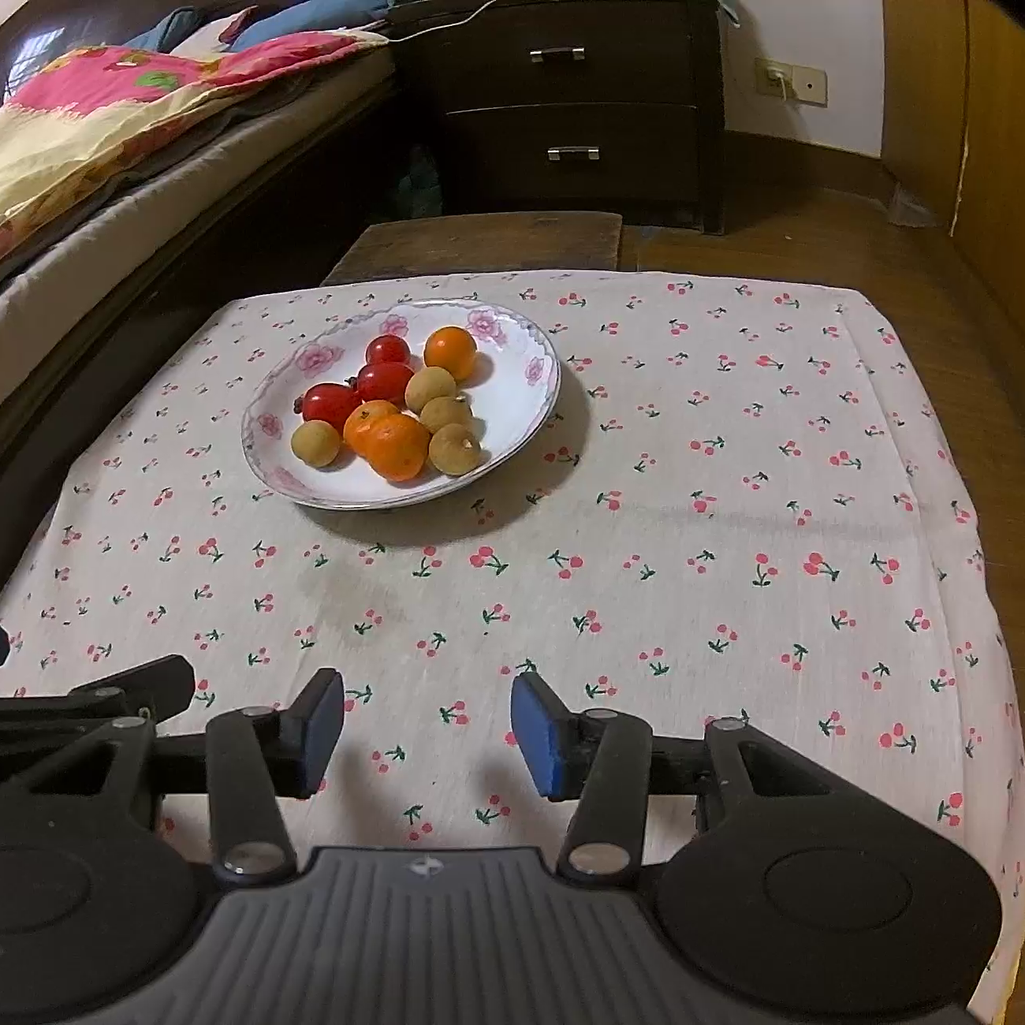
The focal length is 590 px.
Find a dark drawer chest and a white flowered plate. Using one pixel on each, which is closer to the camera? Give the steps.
Dark drawer chest: pixel (549, 105), depth ~ 78.9 cm
White flowered plate: pixel (514, 385), depth ~ 33.1 cm
Comparison: 33.1 < 78.9
Closer: white flowered plate
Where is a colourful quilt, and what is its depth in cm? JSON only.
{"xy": [102, 108], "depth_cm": 50.4}
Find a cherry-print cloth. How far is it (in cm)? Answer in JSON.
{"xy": [737, 521], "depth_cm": 25.4}
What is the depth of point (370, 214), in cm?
81.0
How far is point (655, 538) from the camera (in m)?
0.262
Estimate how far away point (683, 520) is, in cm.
26.3
